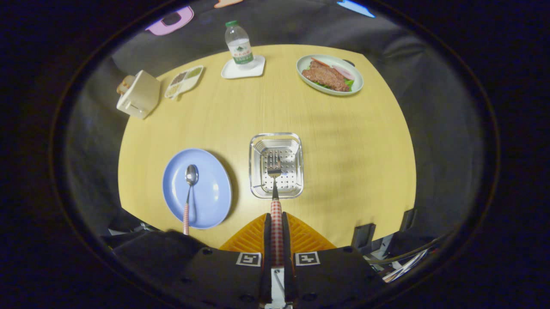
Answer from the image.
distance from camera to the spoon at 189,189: 0.296 m.
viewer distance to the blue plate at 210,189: 0.296 m.
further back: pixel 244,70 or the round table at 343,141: Pixel 244,70.
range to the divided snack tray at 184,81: 0.350 m.
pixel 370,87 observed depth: 0.320 m.
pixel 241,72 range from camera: 0.347 m.
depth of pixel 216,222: 0.260 m.
